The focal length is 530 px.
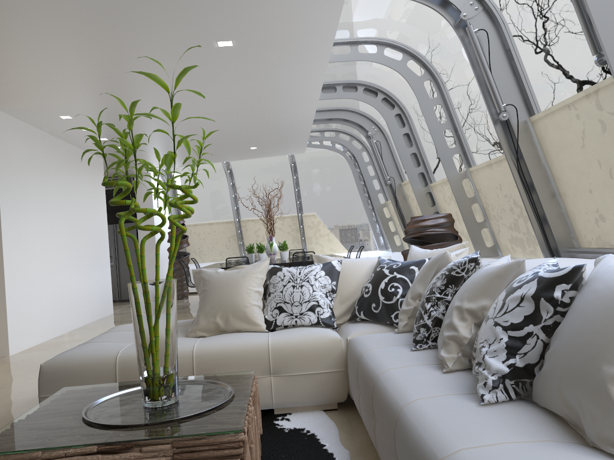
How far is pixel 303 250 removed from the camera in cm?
1258

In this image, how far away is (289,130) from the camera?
28.7 feet

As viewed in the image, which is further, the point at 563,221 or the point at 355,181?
the point at 355,181

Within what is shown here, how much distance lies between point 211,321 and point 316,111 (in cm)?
598

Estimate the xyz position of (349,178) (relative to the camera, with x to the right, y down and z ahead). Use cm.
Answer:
(97, -119, 1223)

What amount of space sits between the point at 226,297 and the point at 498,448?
2445mm

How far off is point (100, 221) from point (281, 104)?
14.8 ft

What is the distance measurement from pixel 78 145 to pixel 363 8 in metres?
5.55

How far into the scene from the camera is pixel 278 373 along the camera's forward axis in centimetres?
322

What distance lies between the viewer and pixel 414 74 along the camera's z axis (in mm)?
5944

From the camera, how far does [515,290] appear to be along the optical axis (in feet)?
6.08

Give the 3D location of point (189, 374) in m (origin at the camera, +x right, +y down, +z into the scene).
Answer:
(-0.71, 0.86, 3.19)

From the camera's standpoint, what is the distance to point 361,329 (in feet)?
11.0

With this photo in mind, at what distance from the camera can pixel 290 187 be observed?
12.5m

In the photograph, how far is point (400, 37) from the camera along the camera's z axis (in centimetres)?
572

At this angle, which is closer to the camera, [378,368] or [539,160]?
[378,368]

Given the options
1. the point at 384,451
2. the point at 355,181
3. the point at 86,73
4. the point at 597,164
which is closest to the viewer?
the point at 384,451

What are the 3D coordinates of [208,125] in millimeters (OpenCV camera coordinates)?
(-1460, -1558, 7920)

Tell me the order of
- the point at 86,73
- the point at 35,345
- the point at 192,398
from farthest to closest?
the point at 35,345
the point at 86,73
the point at 192,398

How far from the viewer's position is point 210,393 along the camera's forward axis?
234 centimetres

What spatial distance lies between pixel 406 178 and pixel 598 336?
24.4ft

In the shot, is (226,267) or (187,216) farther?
(226,267)

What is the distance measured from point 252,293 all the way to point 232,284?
0.15m
